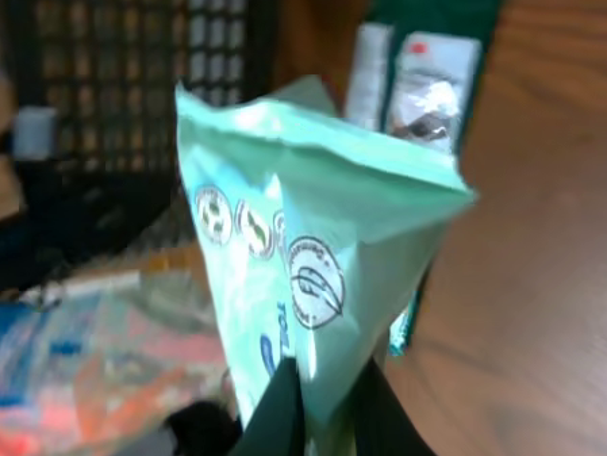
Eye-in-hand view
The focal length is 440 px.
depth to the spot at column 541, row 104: 25.1 centimetres
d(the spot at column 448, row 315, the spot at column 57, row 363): 95.3 centimetres
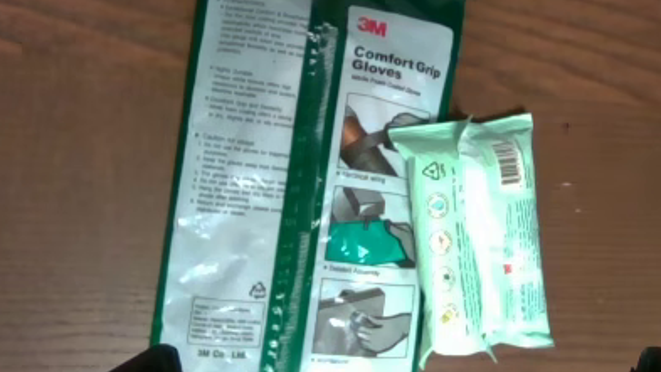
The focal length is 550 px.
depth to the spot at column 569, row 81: 31.4 centimetres
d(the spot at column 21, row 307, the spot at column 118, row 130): 9.3 centimetres
